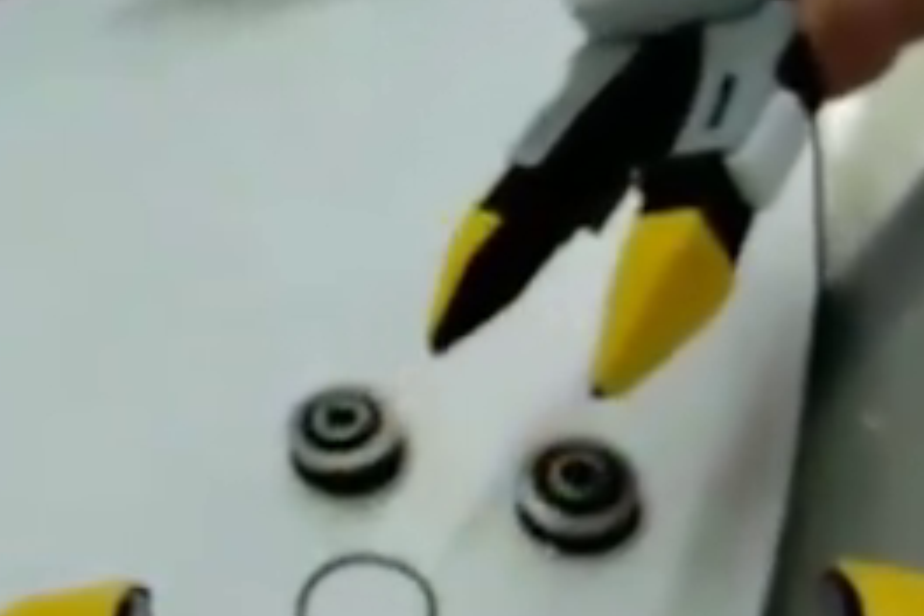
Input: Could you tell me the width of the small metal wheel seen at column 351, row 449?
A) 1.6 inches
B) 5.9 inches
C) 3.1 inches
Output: A
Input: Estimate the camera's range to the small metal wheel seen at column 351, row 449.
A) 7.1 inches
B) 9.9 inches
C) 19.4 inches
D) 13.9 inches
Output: B
